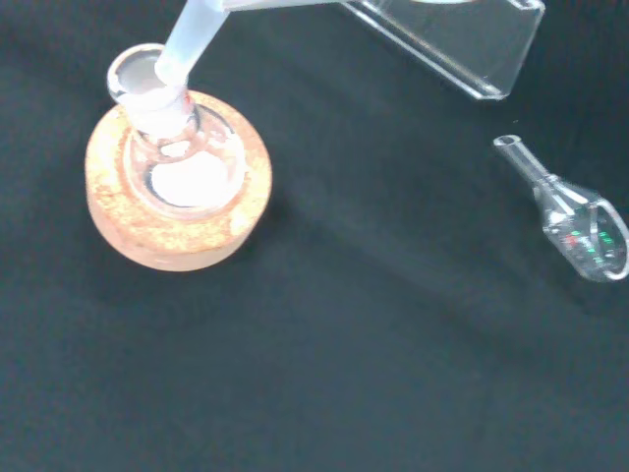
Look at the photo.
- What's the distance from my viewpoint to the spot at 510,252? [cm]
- 34.6 cm
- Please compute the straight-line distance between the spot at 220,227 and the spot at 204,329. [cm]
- 4.9 cm
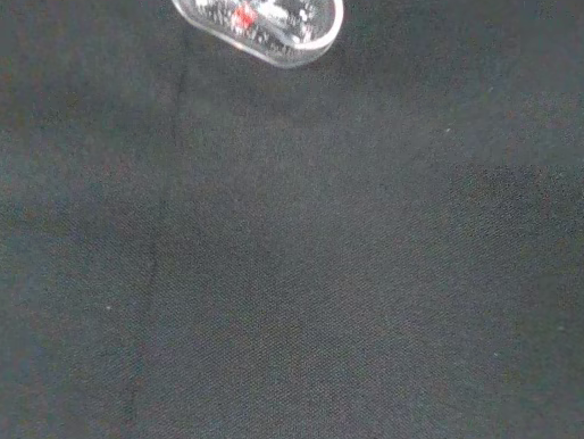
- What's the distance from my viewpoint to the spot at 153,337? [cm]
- 20.4 cm
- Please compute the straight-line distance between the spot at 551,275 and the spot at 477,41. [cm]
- 9.3 cm
